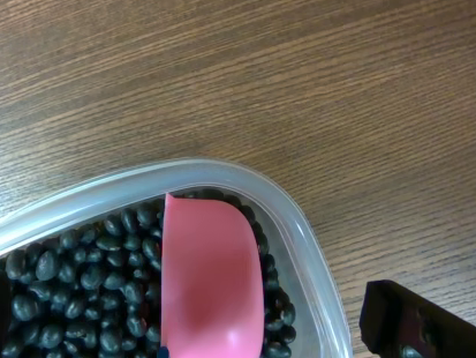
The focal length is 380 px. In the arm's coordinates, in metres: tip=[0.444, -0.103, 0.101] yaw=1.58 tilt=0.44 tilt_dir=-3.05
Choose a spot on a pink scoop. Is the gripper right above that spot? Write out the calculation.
Pink scoop: pixel (223, 266)
Where the gripper would land: (196, 259)
Error right in the picture ≈ 0.009 m
Error up in the picture ≈ -0.002 m
Picture right, in the arm's axes = (cos(yaw), sin(yaw)) = (cos(1.58), sin(1.58)) = (-0.009, 1.000)
Picture up, in the arm's axes = (-sin(yaw), cos(yaw)) = (-1.000, -0.009)
Move = error right · picture right + error up · picture up = 0.009 · (-0.009, 1.000) + (-0.002) · (-1.000, -0.009) = (0.002, 0.009) m
Target = tip + move = (0.444, -0.103) + (0.002, 0.009) = (0.446, -0.094) m
Distance to move = √(0.002² + 0.009²) = 0.009 m
Lined up (within 0.02 m)? 0.009 < 0.02, so yes
